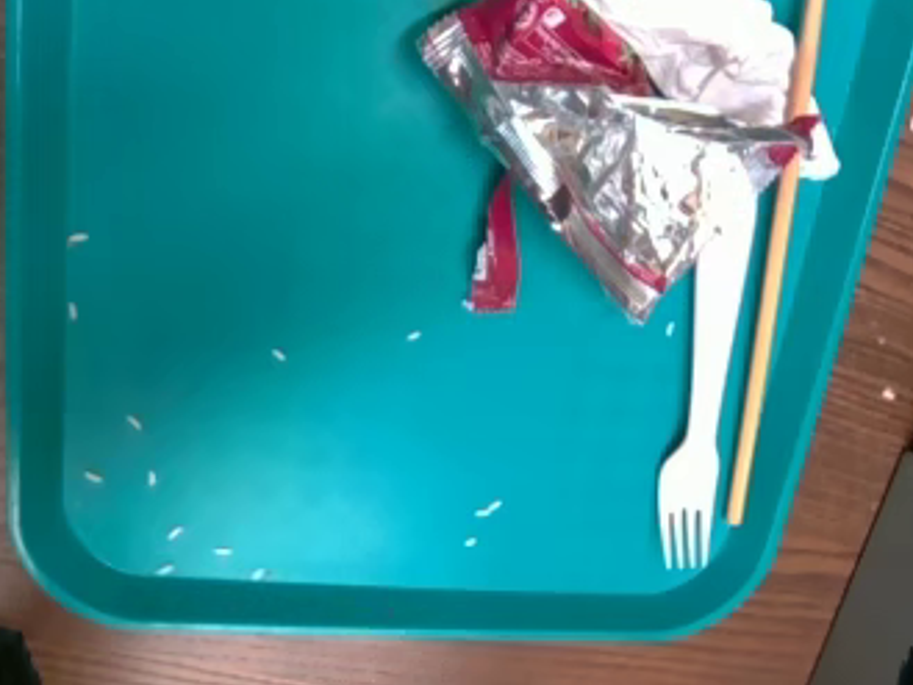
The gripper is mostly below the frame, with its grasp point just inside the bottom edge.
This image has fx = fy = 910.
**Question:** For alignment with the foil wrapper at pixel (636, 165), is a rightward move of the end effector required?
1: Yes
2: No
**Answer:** 1

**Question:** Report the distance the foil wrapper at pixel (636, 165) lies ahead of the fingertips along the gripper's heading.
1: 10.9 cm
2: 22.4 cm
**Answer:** 2

